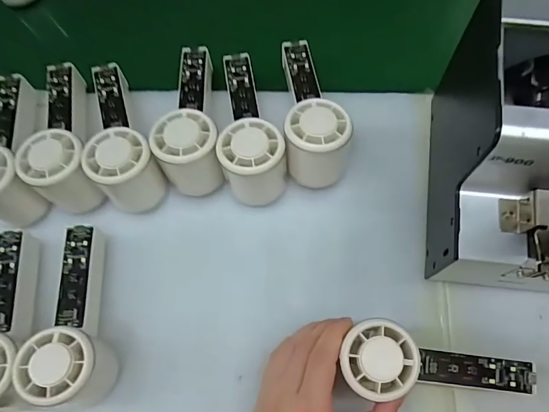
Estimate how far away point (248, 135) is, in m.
0.35
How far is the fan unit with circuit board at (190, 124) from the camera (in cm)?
36.9
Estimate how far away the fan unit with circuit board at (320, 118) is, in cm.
37.1
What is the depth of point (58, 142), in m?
0.34
